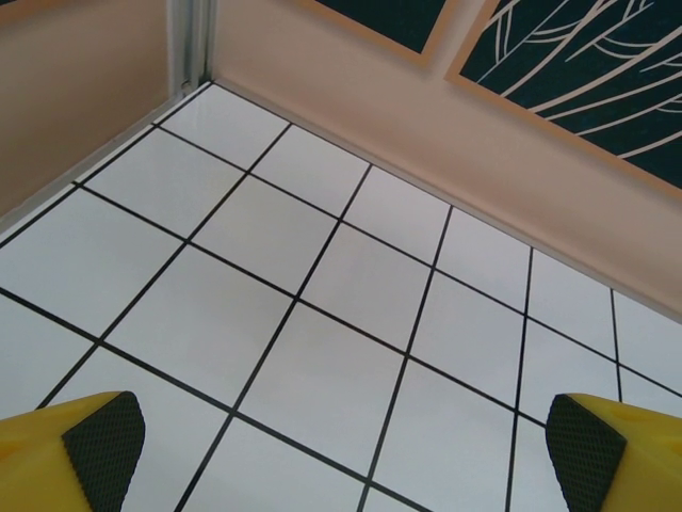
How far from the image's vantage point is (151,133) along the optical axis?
0.40m

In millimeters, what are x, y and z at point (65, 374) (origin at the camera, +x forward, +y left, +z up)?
(259, 170, -72)

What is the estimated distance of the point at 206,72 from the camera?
47.9 cm

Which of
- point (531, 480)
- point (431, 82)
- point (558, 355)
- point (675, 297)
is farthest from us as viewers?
point (675, 297)

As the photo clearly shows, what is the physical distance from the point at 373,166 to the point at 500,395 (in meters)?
0.26

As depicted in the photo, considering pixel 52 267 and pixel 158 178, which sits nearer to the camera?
pixel 52 267

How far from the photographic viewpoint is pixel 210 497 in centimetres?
24.4

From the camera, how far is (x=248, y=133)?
1.433 ft

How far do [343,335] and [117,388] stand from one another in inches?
6.31

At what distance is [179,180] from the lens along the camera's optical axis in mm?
375

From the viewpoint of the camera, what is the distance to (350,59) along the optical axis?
0.43 meters

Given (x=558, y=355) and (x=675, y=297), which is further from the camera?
(x=675, y=297)

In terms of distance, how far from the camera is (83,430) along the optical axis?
0.07m

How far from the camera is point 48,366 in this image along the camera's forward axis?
0.848ft

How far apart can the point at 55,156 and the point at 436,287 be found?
0.34m

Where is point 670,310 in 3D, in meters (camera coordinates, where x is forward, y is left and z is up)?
(0.473, -0.376, -0.059)

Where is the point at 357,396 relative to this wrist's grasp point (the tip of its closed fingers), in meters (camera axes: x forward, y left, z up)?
(0.213, -0.012, -0.066)

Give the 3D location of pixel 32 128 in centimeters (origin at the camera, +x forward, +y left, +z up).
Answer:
(31.8, 23.4, 9.9)

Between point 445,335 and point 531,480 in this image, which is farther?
point 445,335

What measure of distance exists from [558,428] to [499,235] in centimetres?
39.7

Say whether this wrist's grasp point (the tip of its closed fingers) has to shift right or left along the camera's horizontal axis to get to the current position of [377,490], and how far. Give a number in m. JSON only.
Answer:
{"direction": "right", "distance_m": 0.024}

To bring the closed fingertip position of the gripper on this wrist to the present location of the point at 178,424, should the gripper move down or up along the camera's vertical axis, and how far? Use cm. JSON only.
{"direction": "down", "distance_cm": 6.9}

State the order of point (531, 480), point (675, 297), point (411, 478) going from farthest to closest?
point (675, 297) → point (531, 480) → point (411, 478)

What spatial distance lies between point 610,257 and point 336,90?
0.36m

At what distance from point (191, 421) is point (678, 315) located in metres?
0.52

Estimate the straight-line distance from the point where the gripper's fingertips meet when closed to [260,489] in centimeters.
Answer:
19.8

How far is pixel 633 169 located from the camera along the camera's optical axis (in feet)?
1.33
